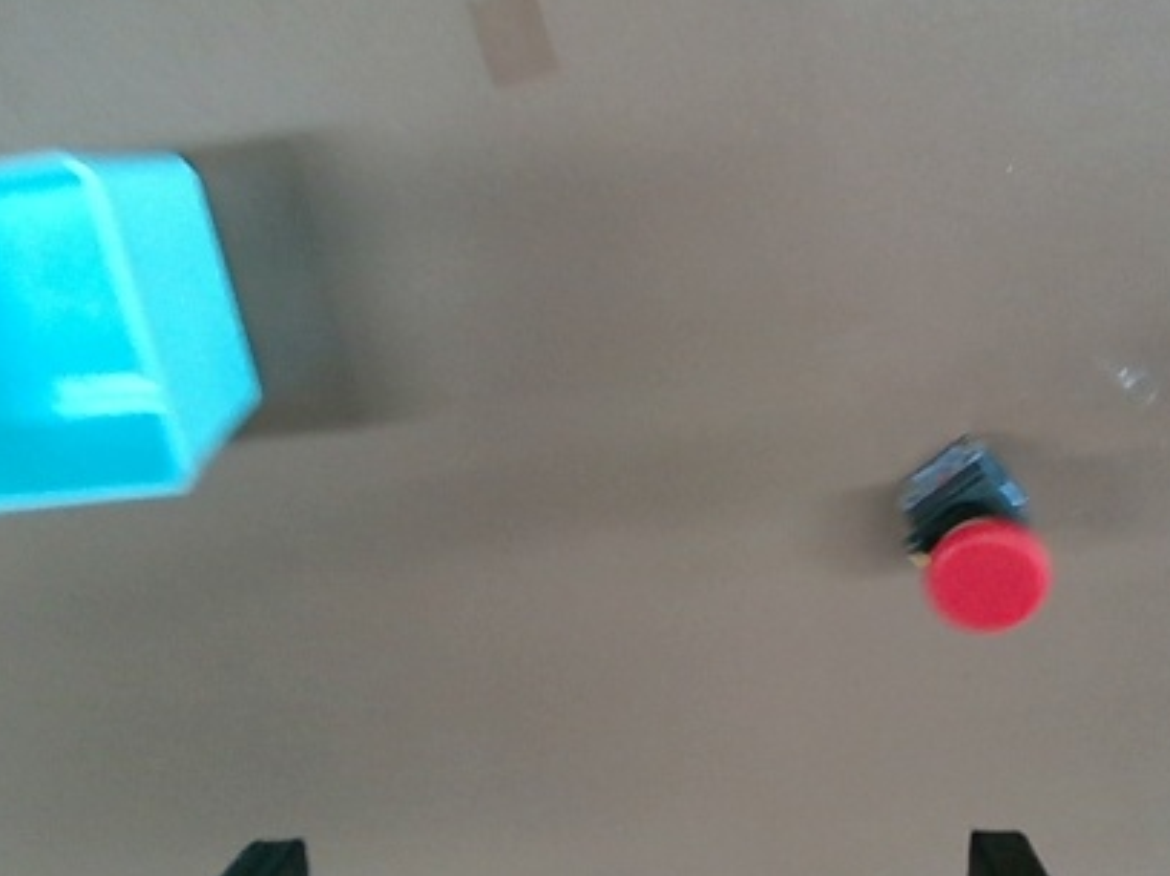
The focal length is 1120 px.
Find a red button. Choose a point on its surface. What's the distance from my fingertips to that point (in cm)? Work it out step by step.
Where the fingertips would meet: pixel (646, 861), depth ≈ 16.4 cm
Red button: pixel (990, 570), depth ≈ 35.0 cm
Ahead = object depth - fingertip depth = 35.0 - 16.4 = 18.6 cm
Right of the fingertips ≈ 9.6 cm
Down from the fingertips ≈ -2.1 cm
Straight-line distance = sqrt(ahead^2 + right^2 + down^2) = sqrt(18.6^2 + 9.6^2 + (-2.1)^2) = 21.0 cm
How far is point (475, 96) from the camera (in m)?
0.379
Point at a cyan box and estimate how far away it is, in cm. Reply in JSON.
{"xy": [12, 328], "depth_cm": 42.0}
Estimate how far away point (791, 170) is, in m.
0.382
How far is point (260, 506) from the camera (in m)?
0.441
